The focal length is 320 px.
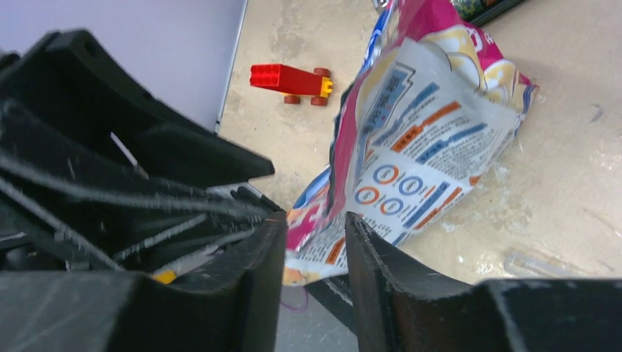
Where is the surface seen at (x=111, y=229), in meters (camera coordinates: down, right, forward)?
(0.024, -0.100, 0.153)

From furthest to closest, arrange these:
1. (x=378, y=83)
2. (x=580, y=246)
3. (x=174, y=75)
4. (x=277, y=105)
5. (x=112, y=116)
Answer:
1. (x=174, y=75)
2. (x=277, y=105)
3. (x=580, y=246)
4. (x=378, y=83)
5. (x=112, y=116)

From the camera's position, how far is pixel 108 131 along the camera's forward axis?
16.9cm

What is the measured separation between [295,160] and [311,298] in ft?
0.86

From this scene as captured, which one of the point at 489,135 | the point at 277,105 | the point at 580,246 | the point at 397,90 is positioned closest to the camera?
the point at 397,90

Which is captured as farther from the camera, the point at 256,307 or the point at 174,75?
the point at 174,75

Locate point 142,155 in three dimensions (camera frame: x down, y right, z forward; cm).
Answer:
(-1.5, -10.3, 18.7)

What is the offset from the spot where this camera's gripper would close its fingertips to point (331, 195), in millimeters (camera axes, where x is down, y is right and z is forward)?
(-17, 11, 52)

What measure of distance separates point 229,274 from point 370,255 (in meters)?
0.04

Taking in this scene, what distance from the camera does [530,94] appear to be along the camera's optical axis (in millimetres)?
358

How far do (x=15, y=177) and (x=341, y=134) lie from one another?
0.15m

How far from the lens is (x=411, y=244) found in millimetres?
476

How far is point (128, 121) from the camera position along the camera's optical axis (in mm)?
168

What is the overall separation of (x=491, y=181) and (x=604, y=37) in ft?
0.61

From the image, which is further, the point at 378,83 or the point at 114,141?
the point at 378,83

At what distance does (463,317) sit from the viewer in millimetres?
34

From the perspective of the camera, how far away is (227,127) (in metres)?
0.74

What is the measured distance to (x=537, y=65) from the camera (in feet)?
1.20

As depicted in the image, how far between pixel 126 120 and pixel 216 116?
2.193ft

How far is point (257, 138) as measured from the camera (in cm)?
67.4

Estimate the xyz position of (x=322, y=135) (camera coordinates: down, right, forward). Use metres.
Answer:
(-0.080, 0.009, 0.567)

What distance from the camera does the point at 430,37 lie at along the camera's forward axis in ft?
0.68

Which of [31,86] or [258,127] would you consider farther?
[258,127]

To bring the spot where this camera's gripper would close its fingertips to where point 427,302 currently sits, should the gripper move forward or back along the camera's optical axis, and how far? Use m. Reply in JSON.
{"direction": "back", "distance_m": 0.107}

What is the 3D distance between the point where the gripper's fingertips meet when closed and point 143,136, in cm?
11.1

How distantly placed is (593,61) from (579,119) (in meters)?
0.06

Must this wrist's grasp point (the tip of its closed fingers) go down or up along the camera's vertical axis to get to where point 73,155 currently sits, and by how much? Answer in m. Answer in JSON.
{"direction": "up", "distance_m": 0.036}
